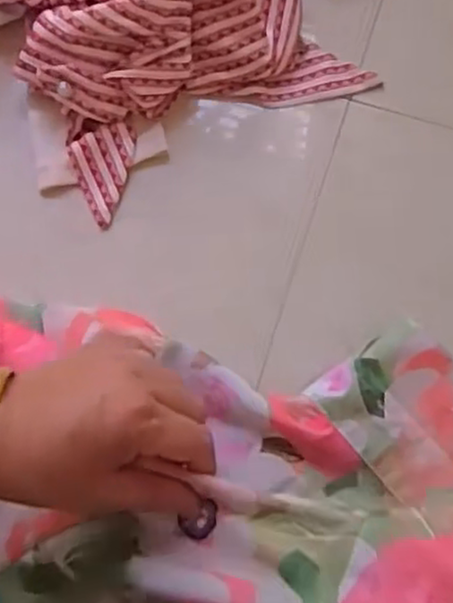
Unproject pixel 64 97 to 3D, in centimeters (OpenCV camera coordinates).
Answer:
(-10.0, -12.6, 42.8)

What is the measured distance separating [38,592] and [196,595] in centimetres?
8.9

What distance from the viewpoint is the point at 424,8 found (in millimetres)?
487

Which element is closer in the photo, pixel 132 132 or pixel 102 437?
pixel 102 437

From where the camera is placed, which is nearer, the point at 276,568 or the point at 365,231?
the point at 276,568

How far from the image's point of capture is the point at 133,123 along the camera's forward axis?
1.470 ft

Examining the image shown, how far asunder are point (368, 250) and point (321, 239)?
0.030 metres

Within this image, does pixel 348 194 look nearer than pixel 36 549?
No

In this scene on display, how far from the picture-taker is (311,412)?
1.297ft

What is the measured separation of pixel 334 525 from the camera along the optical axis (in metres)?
0.331

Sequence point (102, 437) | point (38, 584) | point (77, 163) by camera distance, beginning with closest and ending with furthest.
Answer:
point (102, 437) < point (38, 584) < point (77, 163)

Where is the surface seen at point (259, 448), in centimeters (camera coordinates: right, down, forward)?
(1.8, 8.2, 40.7)

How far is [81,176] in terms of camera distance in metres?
0.443

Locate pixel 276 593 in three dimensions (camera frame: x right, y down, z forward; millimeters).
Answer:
(22, 128, 326)

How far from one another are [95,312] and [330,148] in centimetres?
18.2

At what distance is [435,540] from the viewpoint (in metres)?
0.317

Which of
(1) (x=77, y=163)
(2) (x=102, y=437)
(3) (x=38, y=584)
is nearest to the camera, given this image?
(2) (x=102, y=437)

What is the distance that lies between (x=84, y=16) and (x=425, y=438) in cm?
31.2

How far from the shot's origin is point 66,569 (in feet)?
1.230

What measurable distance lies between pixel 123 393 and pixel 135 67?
21.0cm

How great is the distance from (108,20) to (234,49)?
0.082 metres

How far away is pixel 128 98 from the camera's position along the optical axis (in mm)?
430

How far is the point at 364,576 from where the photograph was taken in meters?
0.317
